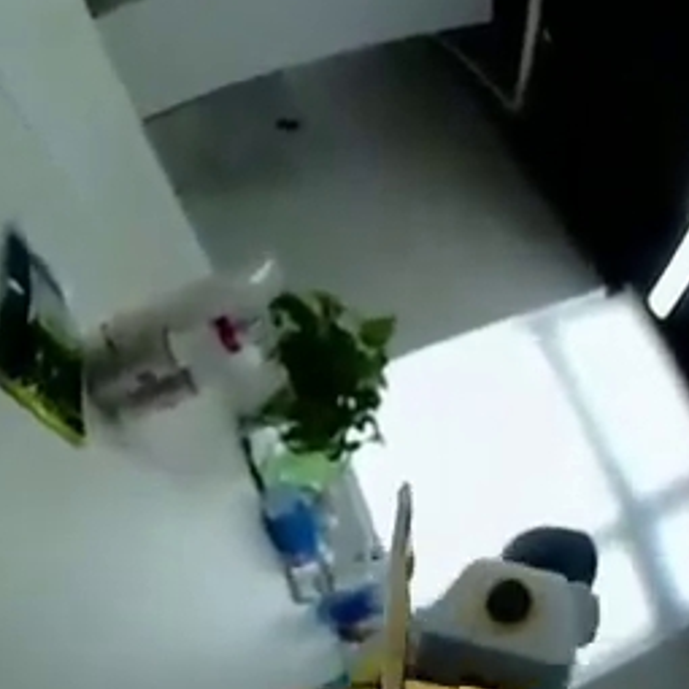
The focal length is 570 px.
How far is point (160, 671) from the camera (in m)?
0.37
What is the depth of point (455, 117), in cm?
324.5
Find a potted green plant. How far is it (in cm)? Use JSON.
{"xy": [333, 352], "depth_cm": 115.7}
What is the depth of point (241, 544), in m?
0.79
